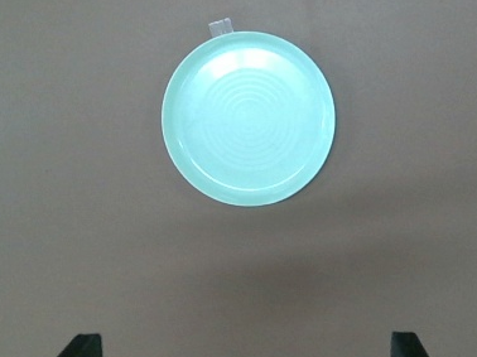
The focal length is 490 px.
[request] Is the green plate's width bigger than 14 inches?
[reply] No.
